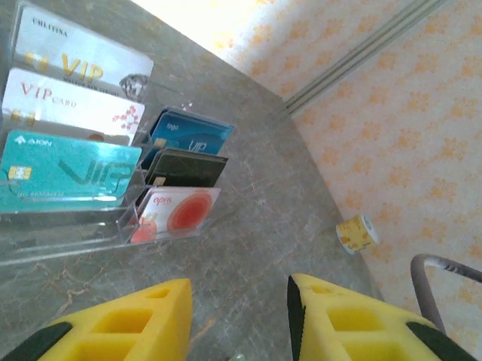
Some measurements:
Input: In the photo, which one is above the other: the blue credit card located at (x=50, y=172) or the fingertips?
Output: The blue credit card located at (x=50, y=172).
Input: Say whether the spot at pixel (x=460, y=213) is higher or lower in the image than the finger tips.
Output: Higher.
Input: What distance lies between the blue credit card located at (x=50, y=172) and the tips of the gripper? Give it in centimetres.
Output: 15.6cm.
